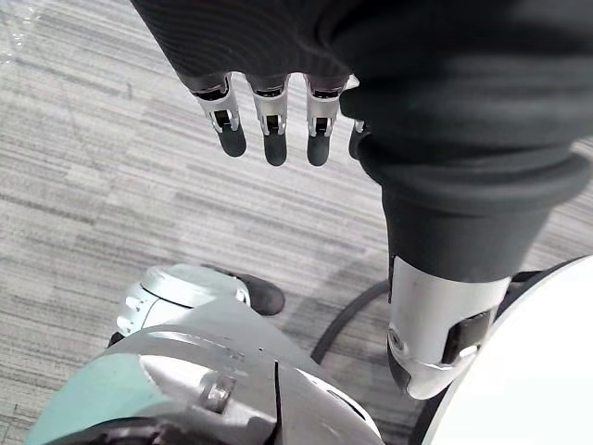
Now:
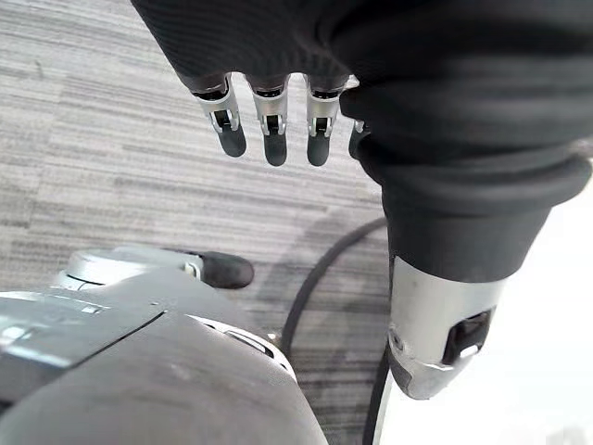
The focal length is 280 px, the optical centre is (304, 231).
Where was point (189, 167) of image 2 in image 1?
[242, 192]
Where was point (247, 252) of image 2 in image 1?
[281, 281]
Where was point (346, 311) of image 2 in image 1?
[372, 361]
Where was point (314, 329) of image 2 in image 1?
[336, 374]
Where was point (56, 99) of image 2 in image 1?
[139, 117]
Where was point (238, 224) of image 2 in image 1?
[277, 252]
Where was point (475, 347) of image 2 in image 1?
on the gripper
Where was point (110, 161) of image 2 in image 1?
[174, 177]
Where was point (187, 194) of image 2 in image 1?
[235, 216]
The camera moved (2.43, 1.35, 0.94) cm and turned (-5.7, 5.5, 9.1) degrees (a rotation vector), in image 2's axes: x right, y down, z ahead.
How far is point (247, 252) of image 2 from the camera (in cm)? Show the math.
Match in image 1: (281, 281)
Lens distortion: small
Corrected for the turn = (281, 281) rotated by (5.7, -5.5, -9.1) degrees = (260, 258)
Parallax in x = 260 - 247 = 13 px
Pixels from centre = 260 - 304 = -44 px
Depth = (focal length * move right - pixels from centre * move ahead) / parallax = (280 * 2.43 - (-44) * 0.94) / 13 = (680.4 - (-41.36)) / 13 = 721.76 / 13 = 55.5 cm
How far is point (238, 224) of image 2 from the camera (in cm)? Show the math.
Match in image 1: (277, 252)
Lens distortion: small
Corrected for the turn = (277, 252) rotated by (5.7, -5.5, -9.1) degrees = (251, 230)
Parallax in x = 251 - 238 = 13 px
Pixels from centre = 251 - 304 = -53 px
Depth = (focal length * move right - pixels from centre * move ahead) / parallax = (280 * 2.43 - (-53) * 0.94) / 13 = (680.4 - (-49.82)) / 13 = 730.22 / 13 = 56.2 cm
